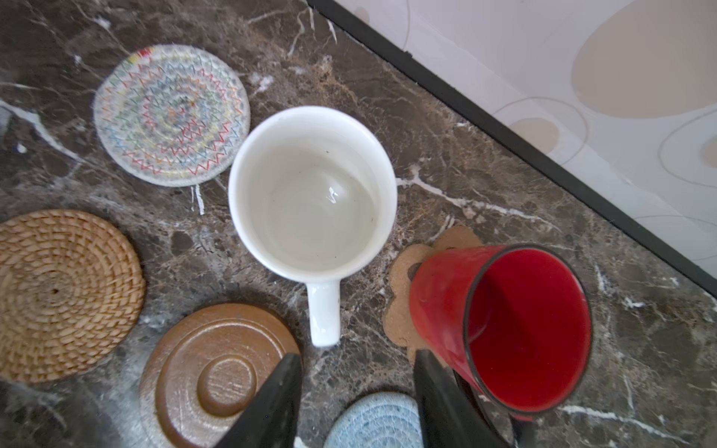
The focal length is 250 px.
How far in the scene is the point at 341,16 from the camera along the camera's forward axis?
24.7cm

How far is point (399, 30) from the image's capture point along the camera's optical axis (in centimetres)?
25.5

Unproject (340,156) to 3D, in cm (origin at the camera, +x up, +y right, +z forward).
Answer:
(3.4, -1.0, 13.8)

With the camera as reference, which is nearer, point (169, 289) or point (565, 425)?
point (169, 289)

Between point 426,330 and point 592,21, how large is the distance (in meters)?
0.245

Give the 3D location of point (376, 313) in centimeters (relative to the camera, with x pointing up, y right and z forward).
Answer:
(-7.5, 1.6, 22.0)

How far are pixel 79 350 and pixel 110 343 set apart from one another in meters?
0.017

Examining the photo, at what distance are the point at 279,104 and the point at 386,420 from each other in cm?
26.5

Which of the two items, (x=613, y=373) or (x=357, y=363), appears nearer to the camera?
(x=357, y=363)

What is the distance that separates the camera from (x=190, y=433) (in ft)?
0.578

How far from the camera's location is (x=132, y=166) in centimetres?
18.4

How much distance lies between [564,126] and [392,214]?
255mm

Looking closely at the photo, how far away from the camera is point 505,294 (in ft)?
0.678

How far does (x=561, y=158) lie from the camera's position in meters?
0.290

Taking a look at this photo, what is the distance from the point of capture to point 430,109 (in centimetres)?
24.7

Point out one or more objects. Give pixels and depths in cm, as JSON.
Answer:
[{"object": "cork-like paw coaster", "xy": [403, 314], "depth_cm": 21.7}, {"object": "red mug", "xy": [500, 322], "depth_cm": 20.7}]

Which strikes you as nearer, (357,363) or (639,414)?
(357,363)

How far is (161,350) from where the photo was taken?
0.175 metres
